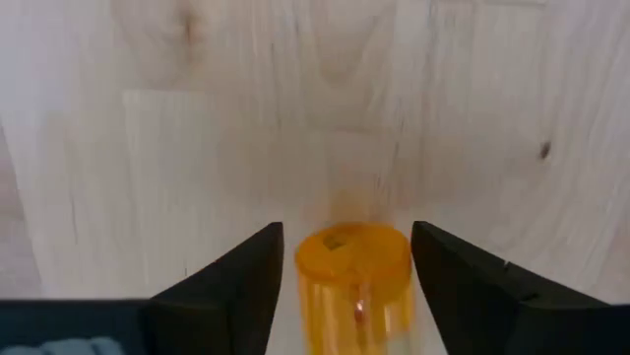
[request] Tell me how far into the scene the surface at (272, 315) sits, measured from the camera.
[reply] It's about 9.1 centimeters away.
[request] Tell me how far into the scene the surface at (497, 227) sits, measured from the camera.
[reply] It's about 12.1 centimeters away.
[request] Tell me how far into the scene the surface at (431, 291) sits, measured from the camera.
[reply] It's about 9.1 centimeters away.
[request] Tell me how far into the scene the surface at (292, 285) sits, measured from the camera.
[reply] It's about 13.3 centimeters away.
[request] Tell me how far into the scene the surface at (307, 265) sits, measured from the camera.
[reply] It's about 10.7 centimeters away.
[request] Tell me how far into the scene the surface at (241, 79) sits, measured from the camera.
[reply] It's about 10.8 centimeters away.
